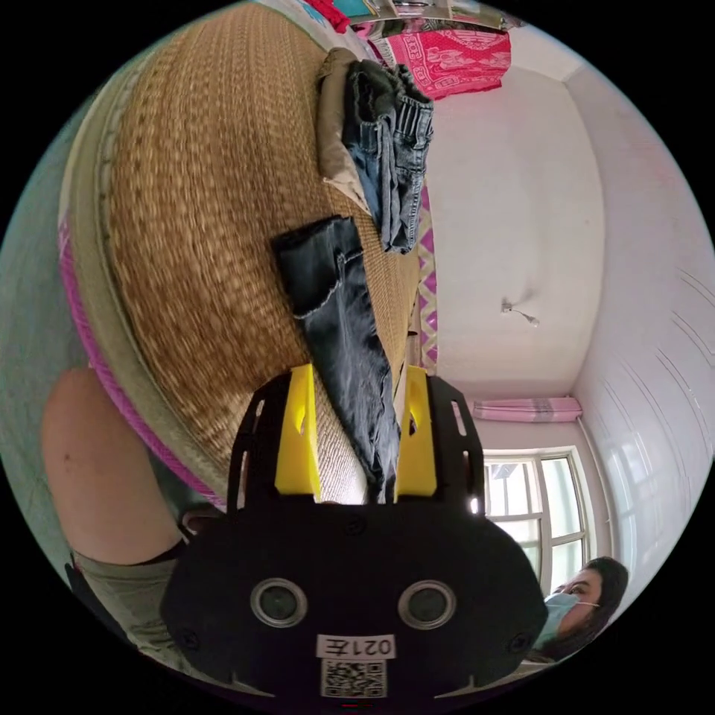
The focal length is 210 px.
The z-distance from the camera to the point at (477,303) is 220.7 cm.
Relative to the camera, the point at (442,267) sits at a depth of 213.6 cm.
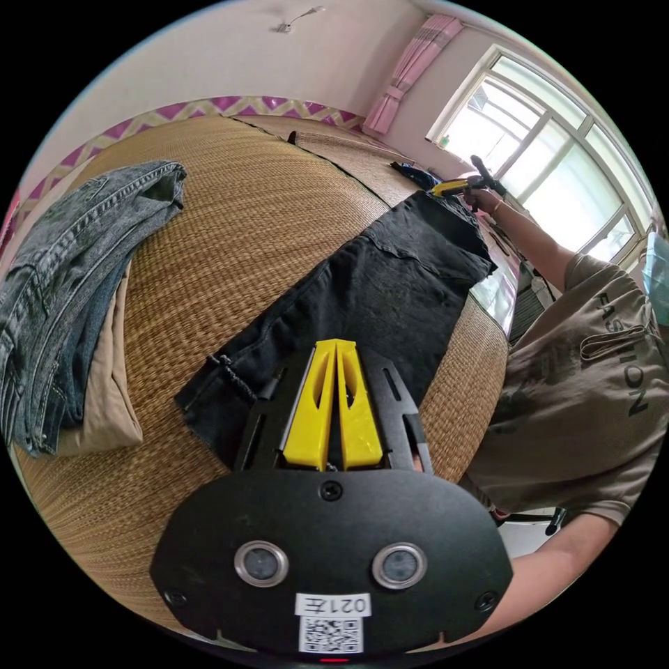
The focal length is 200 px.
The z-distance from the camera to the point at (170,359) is 15.7 cm.
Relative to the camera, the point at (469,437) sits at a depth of 22.6 cm.
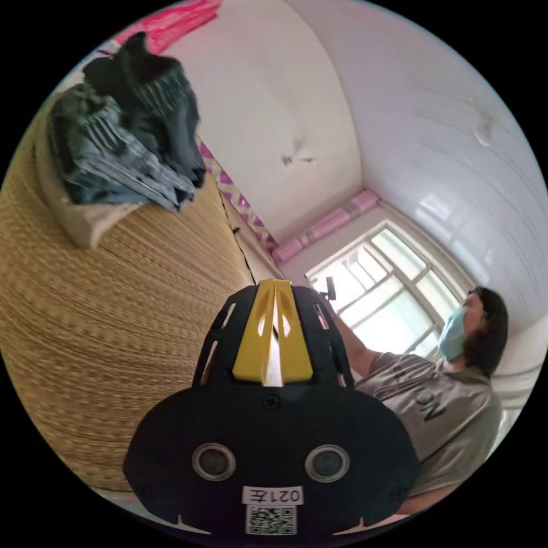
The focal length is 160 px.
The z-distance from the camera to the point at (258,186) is 223.4 cm.
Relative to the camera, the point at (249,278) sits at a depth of 76.2 cm.
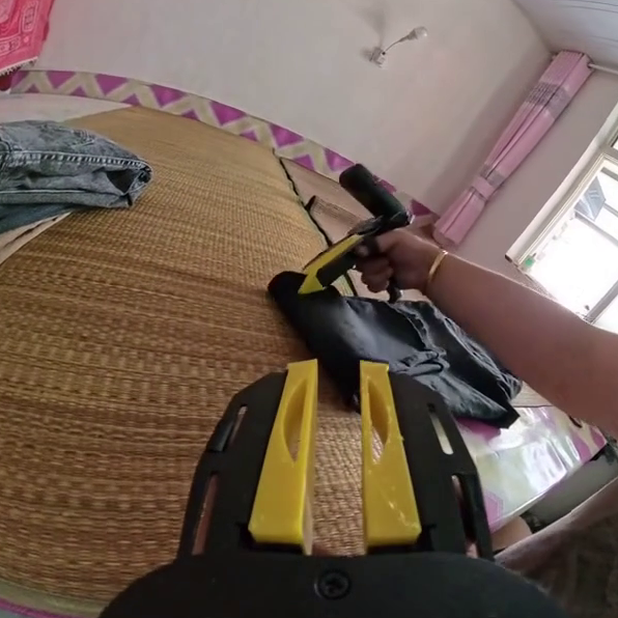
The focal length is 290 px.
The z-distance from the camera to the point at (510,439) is 50.7 cm.
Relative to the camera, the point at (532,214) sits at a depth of 188.8 cm.
